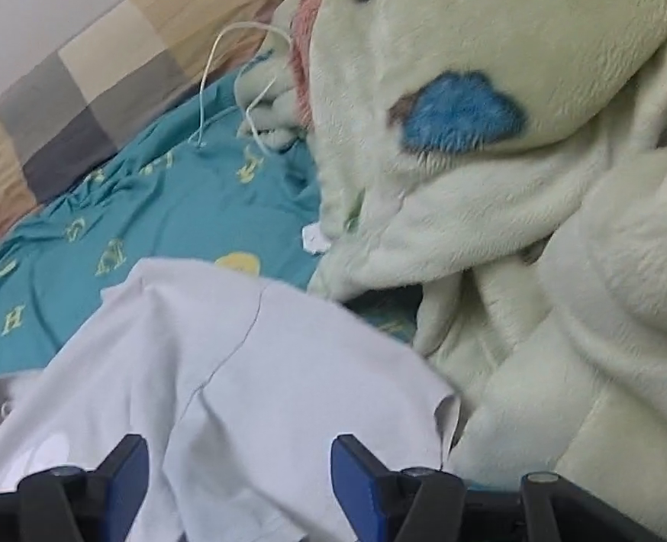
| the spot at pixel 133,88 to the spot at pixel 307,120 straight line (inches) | 19.5 |
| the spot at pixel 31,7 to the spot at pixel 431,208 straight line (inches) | 45.4 |
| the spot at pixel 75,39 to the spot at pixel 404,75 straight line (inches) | 36.3 |
